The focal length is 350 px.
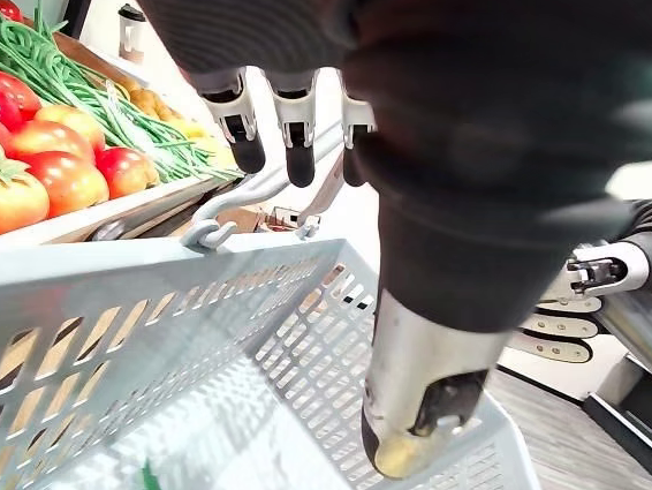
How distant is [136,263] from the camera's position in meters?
0.132

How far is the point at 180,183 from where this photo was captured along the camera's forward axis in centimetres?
50.6

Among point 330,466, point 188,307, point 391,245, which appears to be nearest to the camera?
point 391,245

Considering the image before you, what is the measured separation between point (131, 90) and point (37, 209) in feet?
1.980

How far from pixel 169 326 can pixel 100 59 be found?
0.795 metres

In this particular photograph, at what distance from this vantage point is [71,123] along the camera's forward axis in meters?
0.397

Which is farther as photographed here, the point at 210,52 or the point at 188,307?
the point at 188,307

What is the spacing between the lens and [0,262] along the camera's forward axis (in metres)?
0.093

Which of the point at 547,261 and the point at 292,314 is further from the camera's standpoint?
the point at 292,314

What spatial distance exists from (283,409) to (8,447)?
256mm

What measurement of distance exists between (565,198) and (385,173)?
3.0 centimetres

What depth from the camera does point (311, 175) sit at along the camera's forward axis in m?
0.202

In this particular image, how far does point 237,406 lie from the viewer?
1.115ft

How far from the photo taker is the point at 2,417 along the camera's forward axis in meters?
0.135

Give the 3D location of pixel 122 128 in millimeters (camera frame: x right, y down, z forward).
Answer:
(-300, -171, 537)

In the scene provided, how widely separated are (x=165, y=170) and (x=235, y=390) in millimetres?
351

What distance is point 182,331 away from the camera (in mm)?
218

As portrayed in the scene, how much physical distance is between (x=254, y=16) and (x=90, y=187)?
31.6 cm

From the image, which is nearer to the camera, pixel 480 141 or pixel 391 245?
pixel 480 141

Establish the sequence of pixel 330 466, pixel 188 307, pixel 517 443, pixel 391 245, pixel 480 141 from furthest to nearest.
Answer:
pixel 330 466
pixel 517 443
pixel 188 307
pixel 391 245
pixel 480 141

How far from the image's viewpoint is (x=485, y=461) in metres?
0.282

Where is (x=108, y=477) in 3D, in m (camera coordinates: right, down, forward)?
(-0.152, 0.163, 0.240)

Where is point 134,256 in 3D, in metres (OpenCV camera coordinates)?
(-0.071, 0.005, 0.132)
